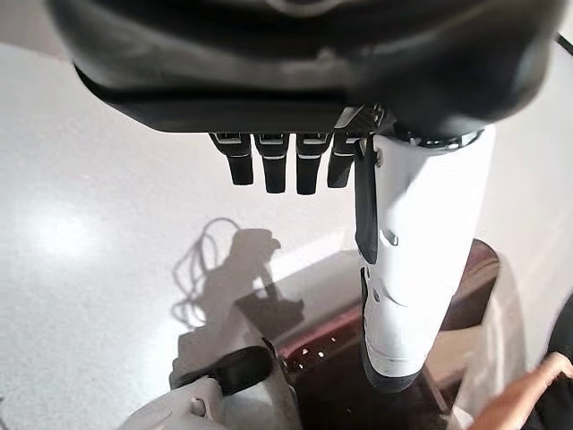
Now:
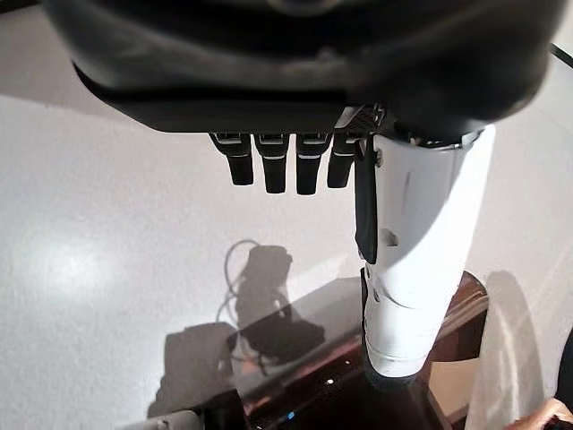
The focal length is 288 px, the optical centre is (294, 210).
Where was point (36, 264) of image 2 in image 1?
[40, 222]
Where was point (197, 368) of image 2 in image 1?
[206, 329]
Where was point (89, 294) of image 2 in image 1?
[97, 254]
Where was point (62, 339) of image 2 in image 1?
[70, 297]
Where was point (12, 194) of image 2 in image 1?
[11, 148]
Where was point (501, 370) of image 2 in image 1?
[489, 342]
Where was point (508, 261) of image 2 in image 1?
[503, 242]
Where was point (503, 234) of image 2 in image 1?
[500, 217]
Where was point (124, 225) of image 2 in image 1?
[131, 186]
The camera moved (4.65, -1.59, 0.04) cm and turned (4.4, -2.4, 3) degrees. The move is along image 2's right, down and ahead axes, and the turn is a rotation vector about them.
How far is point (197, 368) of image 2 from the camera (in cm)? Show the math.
Same point in image 1: (206, 329)
Lens distortion: small
Corrected for the turn = (206, 329) rotated by (-4.4, 2.4, -3) degrees = (223, 359)
Disparity in x = 223 - 197 = 26 px
Pixels from centre = 223 - 294 = -71 px
Depth = (focal length · move right - pixels from centre · move ahead) / disparity = (288 · 4.65 - (-71) · 0.04) / 26 = (1339.2 - (-2.84)) / 26 = 1342.04 / 26 = 51.6 cm
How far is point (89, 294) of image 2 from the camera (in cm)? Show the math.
Same point in image 1: (97, 254)
Lens distortion: small
Corrected for the turn = (97, 254) rotated by (-4.4, 2.4, -3) degrees = (114, 285)
Disparity in x = 114 - 89 = 25 px
Pixels from centre = 114 - 294 = -180 px
Depth = (focal length · move right - pixels from centre · move ahead) / disparity = (288 · 4.65 - (-180) · 0.04) / 25 = (1339.2 - (-7.2)) / 25 = 1346.4 / 25 = 53.9 cm
